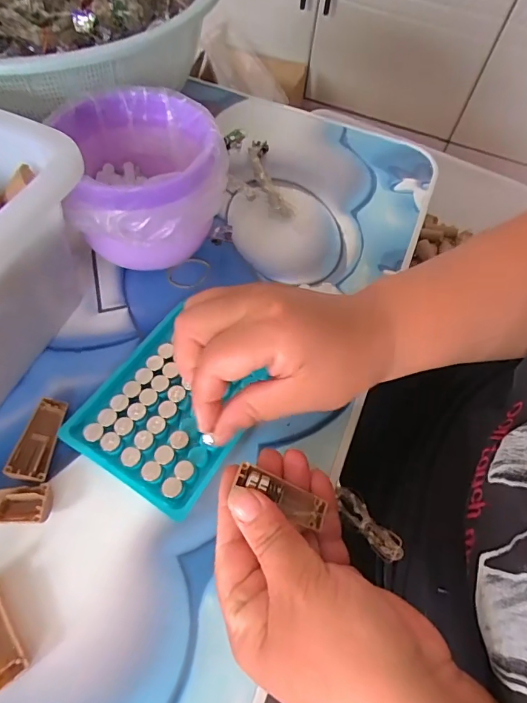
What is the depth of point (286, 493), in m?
0.226
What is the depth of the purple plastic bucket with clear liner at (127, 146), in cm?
32.1
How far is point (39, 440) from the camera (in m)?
0.259
